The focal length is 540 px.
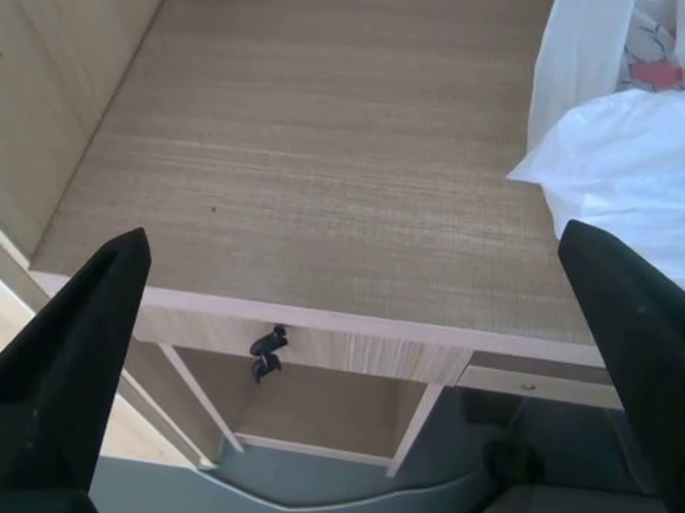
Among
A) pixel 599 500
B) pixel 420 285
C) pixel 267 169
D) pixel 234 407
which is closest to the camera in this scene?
pixel 420 285

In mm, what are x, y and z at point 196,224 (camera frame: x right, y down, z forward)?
(-100, -21, 359)

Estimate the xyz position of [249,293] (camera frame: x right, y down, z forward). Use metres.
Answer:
(-0.059, 0.023, 0.332)

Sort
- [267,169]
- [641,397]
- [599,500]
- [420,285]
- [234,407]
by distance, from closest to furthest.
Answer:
[641,397], [420,285], [267,169], [234,407], [599,500]

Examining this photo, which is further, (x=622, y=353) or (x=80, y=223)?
(x=80, y=223)

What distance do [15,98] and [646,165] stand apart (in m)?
0.346

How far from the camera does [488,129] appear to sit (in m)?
0.414

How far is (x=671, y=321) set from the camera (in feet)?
0.331

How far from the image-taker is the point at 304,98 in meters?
0.429

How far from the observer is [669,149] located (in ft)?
0.865

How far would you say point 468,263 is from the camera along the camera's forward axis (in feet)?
1.146

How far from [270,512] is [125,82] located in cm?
71.5

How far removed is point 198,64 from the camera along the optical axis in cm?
44.9

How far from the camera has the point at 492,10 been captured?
497 mm

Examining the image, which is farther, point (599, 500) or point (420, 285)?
point (599, 500)

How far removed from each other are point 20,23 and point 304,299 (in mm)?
238

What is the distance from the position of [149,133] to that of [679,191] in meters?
0.342

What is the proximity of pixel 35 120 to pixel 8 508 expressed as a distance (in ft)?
1.093

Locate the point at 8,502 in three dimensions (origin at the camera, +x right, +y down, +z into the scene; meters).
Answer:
(-0.041, 0.030, 0.063)

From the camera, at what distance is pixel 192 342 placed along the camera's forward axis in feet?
1.449

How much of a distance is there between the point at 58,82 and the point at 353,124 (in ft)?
0.691

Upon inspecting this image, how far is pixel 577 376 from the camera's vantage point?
0.407m
